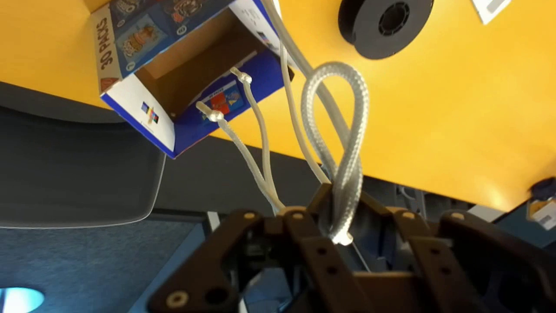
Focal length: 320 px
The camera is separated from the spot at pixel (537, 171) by 189.7 cm.
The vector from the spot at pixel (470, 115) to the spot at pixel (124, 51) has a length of 121.8 cm.
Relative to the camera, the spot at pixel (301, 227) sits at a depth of 11.8 cm.
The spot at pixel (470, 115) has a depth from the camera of 120.8 cm.
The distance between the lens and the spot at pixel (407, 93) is 98.9 cm.
